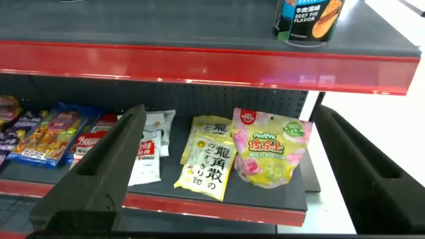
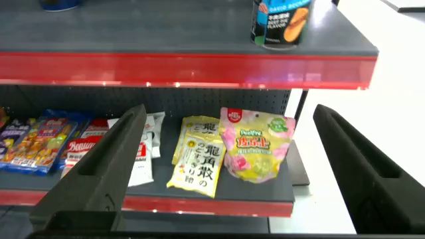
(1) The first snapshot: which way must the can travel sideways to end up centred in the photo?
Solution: left
